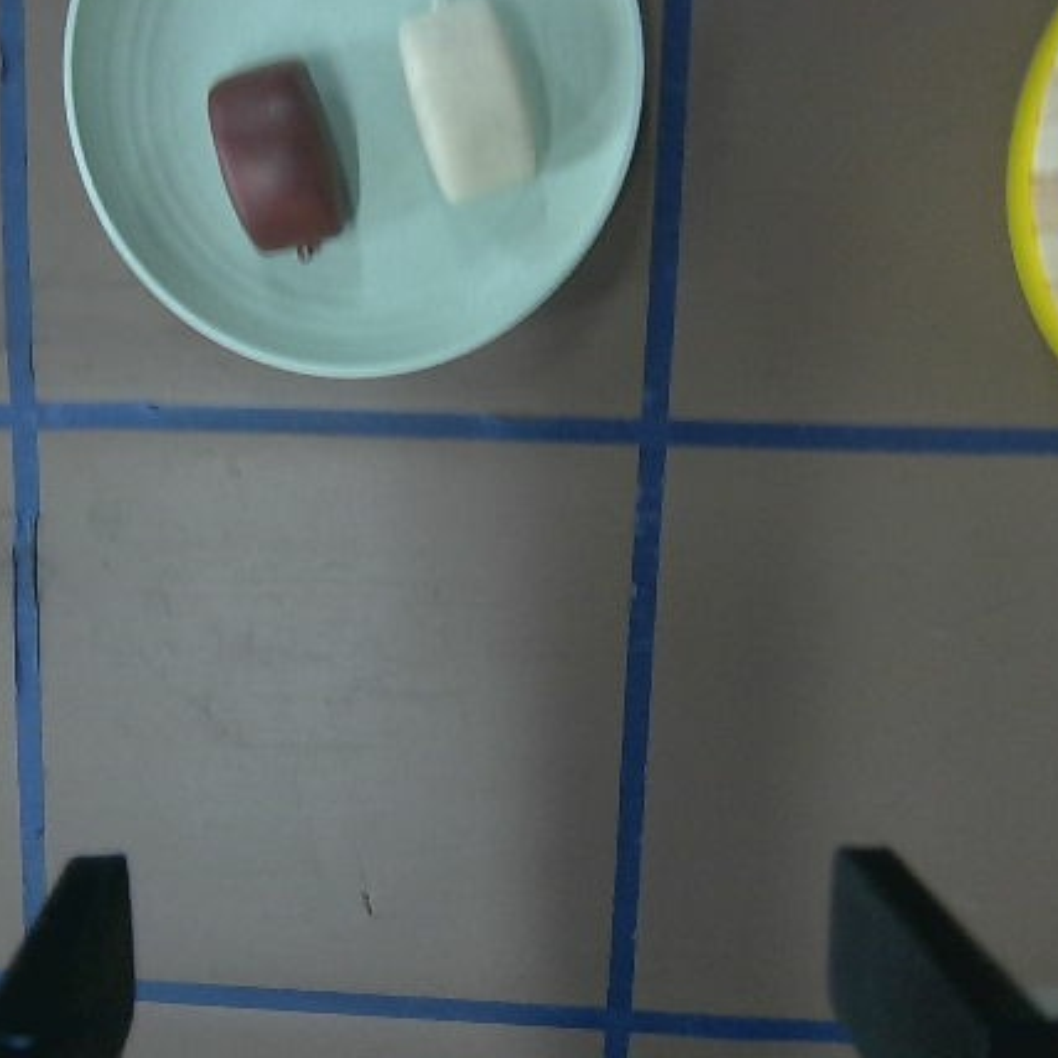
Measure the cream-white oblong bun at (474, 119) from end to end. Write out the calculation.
Real span ≈ 6.7 cm
Endpoints: (439, 1), (496, 191)
Apparent span = √((496 − 439)² + (191 − 1)²) = 198 px
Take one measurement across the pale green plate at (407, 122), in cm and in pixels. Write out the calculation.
Real span ≈ 19.5 cm
Endpoints: (70, 122), (638, 122)
Apparent span = 638 − 70 = 568 px
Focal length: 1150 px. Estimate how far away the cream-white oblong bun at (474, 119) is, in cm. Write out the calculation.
Depth = focal length × real span ÷ apparent span = 1150 × 6.7 ÷ 198 = 38.9 cm
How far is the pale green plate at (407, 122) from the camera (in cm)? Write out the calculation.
Depth = focal length × real span ÷ apparent span = 1150 × 19.5 ÷ 568 = 39.5 cm
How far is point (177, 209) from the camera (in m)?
0.42
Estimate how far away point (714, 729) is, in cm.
44.2
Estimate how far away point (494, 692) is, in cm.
44.7
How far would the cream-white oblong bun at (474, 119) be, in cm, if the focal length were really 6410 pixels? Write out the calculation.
Depth = focal length × real span ÷ apparent span = 6410 × 6.7 ÷ 198 = 216.9 cm
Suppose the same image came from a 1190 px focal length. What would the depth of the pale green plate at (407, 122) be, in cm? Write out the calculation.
Depth = focal length × real span ÷ apparent span = 1190 × 19.5 ÷ 568 = 40.9 cm
